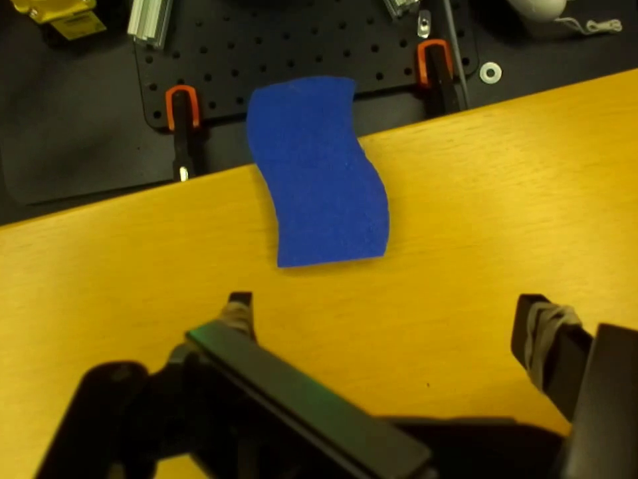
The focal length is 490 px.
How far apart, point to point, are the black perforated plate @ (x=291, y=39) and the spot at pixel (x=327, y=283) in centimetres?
25.1 centimeters
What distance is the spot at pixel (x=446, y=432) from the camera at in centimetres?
9.5 centimeters
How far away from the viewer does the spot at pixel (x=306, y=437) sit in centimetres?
8.1 centimeters
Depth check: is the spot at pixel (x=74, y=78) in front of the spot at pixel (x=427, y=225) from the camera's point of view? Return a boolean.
false
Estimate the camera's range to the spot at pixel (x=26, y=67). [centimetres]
46.5 centimeters
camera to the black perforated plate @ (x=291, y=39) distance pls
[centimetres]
44.4 centimeters
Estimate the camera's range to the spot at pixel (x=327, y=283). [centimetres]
31.0 centimeters
